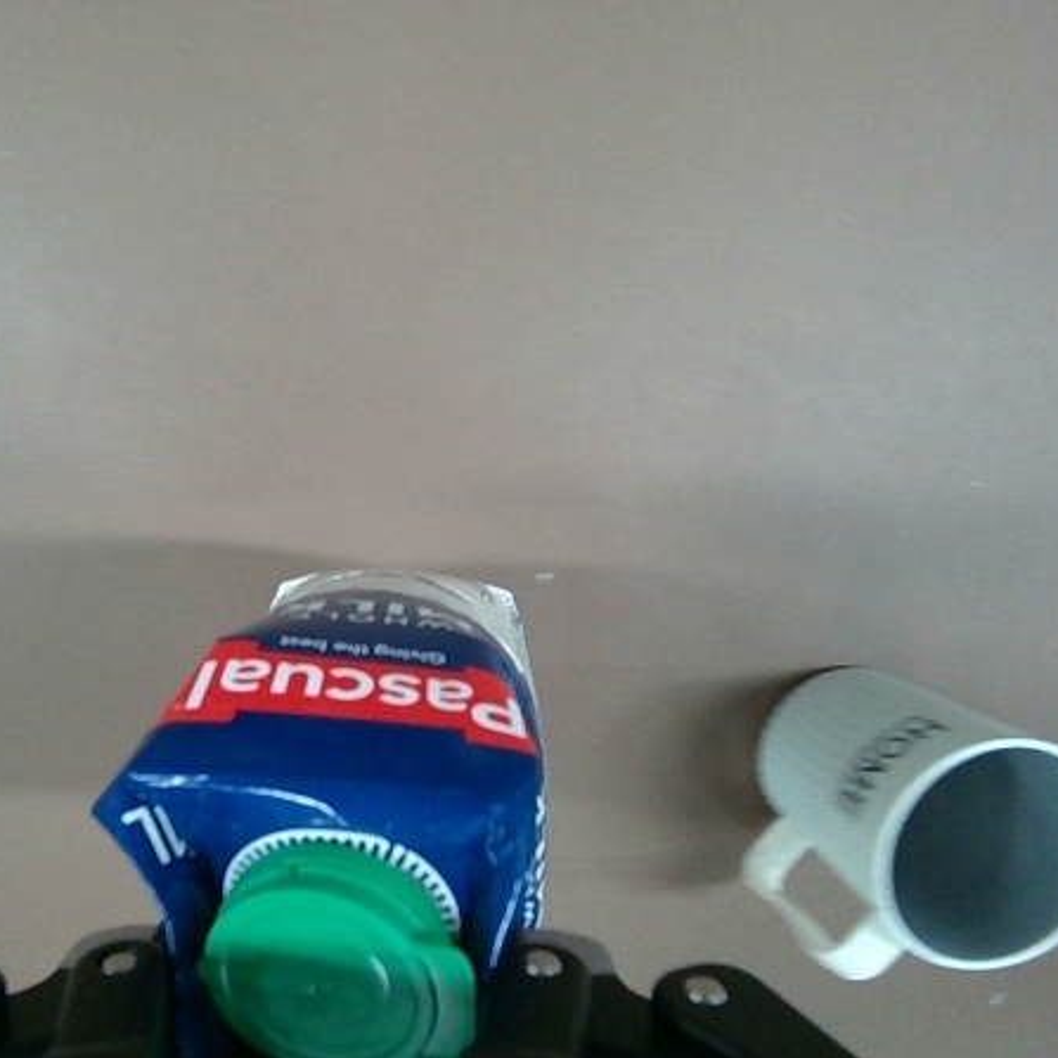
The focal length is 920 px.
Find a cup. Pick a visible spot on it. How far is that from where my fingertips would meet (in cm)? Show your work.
Where the fingertips would meet: at (352, 925), depth ≈ 16.4 cm
Cup: at (973, 829), depth ≈ 34.9 cm
Ahead = object depth − fingertip depth = 34.9 − 16.4 = 18.5 cm
Right of the fingertips ≈ 22.7 cm
Down from the fingertips ≈ 3.4 cm
Total distance = √(ahead² + right² + down²) = √(18.5² + 22.7² + 3.4²) = 29.5 cm
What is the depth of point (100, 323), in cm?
33.9
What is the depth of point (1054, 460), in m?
0.375
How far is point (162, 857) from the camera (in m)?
0.119
